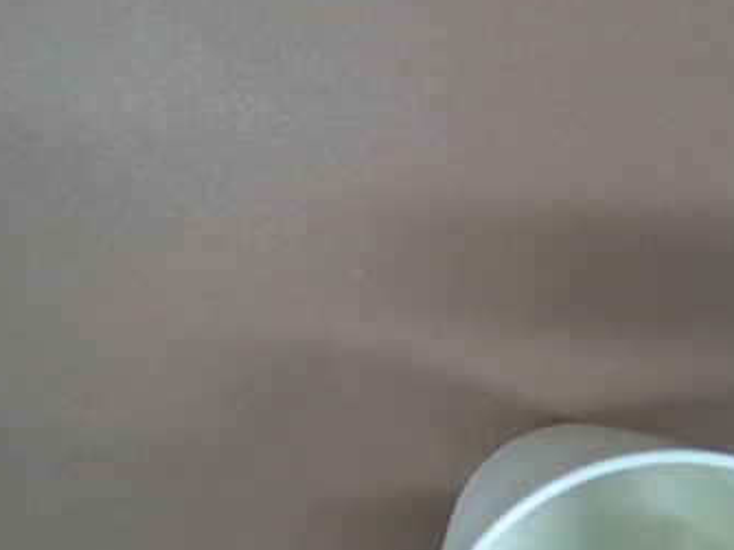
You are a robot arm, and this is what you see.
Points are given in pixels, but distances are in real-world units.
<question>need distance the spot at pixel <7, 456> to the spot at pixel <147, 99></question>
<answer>approx. 9.9 centimeters</answer>
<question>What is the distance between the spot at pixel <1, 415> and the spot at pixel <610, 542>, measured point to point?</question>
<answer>approx. 15.8 centimeters</answer>
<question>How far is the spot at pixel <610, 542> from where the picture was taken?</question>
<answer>approx. 20.3 centimeters</answer>
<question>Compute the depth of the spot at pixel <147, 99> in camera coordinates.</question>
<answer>approx. 21.5 centimeters</answer>
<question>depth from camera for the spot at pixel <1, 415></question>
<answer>approx. 23.0 centimeters</answer>
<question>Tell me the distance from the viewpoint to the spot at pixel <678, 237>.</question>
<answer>approx. 20.0 centimeters</answer>
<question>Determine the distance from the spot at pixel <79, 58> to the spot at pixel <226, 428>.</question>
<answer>approx. 9.7 centimeters</answer>
